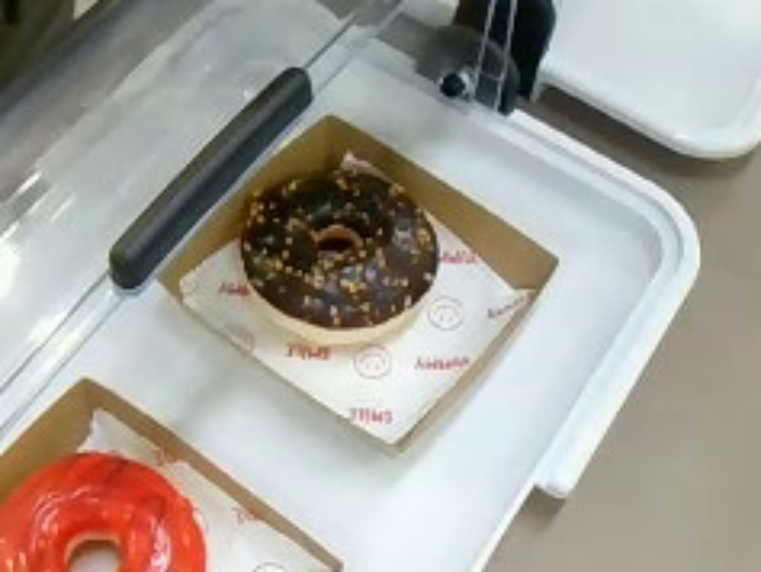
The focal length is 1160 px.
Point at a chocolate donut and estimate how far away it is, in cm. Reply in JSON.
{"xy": [335, 245], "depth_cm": 52.8}
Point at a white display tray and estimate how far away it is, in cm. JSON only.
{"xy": [691, 4], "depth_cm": 69.9}
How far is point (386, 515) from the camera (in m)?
0.50
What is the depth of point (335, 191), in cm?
54.7
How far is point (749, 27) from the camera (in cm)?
70.1
